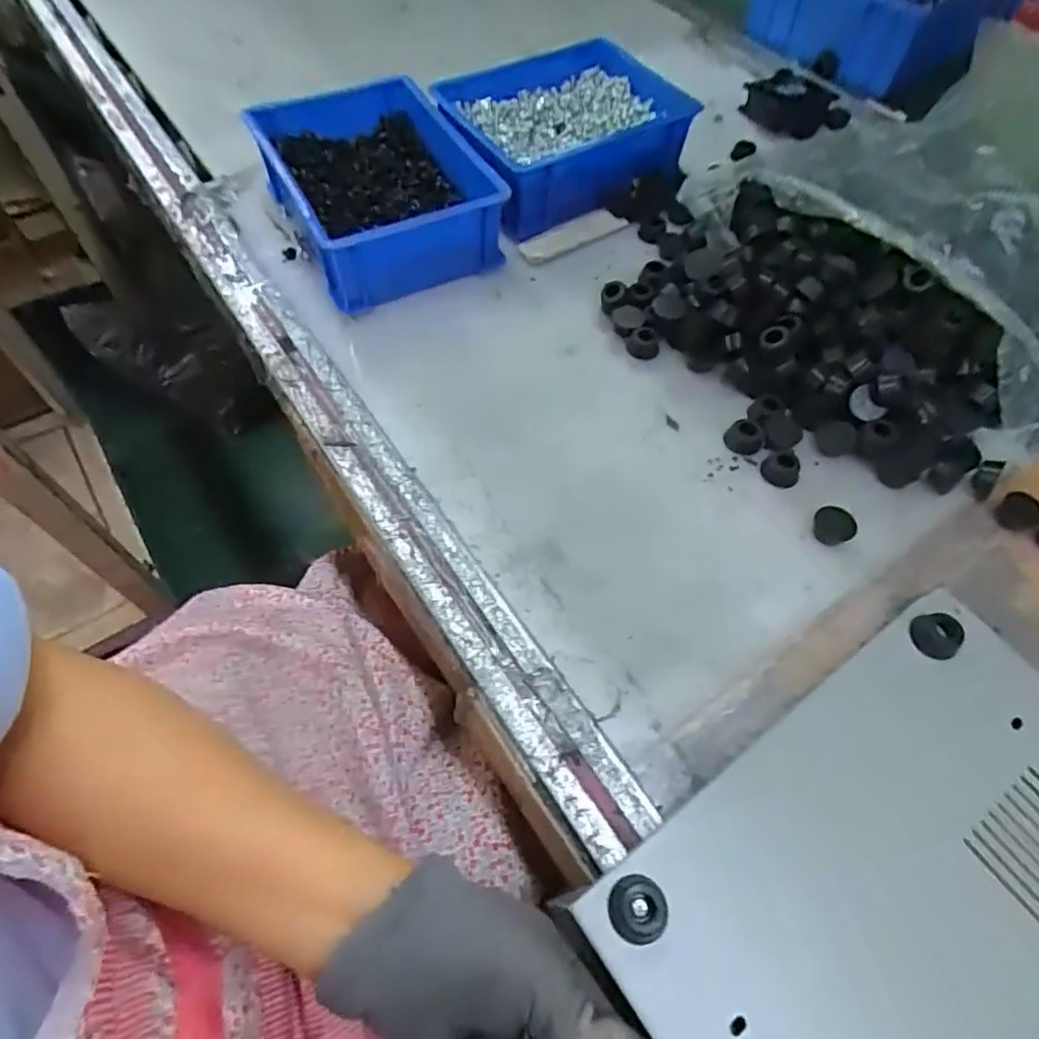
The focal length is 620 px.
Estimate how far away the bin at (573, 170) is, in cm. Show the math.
Opposite edges: (503, 208), (701, 108)
Actual size ≈ 20.4 cm
Apparent size = √((701 - 503)² + (208 - 108)²) = 222 px
Depth = focal length · actual size / apparent size = 620 · 20.4 / 222 = 57.0 cm
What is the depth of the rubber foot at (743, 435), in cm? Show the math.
Opposite edges: (723, 437), (764, 437)
Actual size ≈ 2.8 cm
Apparent size = 764 - 723 = 41 px
Depth = focal length · actual size / apparent size = 620 · 2.8 / 41 = 42.3 cm
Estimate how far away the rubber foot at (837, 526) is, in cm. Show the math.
Opposite edges: (812, 527), (857, 527)
Actual size ≈ 2.9 cm
Apparent size = 857 - 812 = 45 px
Depth = focal length · actual size / apparent size = 620 · 2.9 / 45 = 40.0 cm
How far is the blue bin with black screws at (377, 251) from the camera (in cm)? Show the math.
Opposite edges: (302, 244), (503, 180)
Actual size ≈ 17.3 cm
Apparent size = √((503 - 302)² + (244 - 180)²) = 211 px
Depth = focal length · actual size / apparent size = 620 · 17.3 / 211 = 50.8 cm
